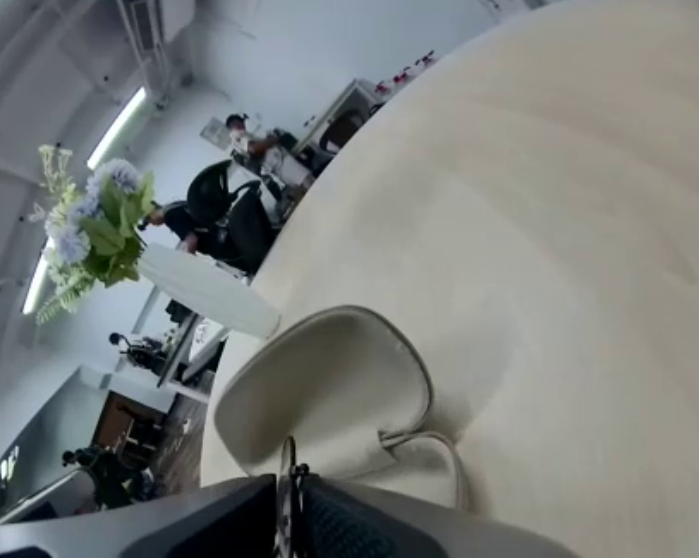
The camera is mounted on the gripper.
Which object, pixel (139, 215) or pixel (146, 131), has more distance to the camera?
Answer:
Pixel (146, 131)
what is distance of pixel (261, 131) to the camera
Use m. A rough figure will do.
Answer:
4.3 metres
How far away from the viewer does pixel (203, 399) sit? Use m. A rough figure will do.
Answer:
1.7 metres
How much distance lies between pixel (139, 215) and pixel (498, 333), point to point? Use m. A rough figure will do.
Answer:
0.4 metres
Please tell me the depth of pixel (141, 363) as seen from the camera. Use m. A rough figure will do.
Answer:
2.9 metres
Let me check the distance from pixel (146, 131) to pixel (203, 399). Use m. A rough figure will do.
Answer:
4.2 metres
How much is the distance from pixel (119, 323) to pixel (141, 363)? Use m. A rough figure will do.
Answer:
0.9 metres
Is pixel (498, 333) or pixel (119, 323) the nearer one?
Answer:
Pixel (498, 333)
